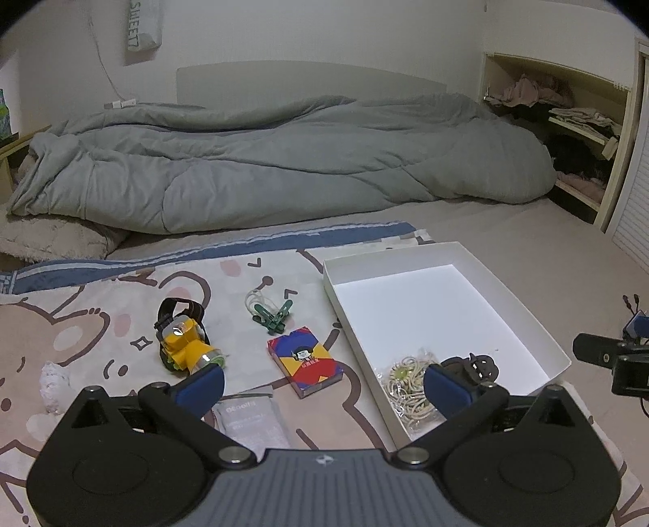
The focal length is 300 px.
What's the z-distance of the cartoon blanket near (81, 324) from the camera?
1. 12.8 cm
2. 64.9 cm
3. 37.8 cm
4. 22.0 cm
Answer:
3
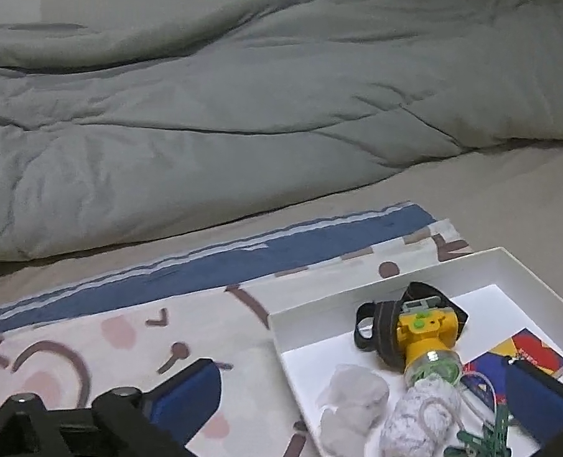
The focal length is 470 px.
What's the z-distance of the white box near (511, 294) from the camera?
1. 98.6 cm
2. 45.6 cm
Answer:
2
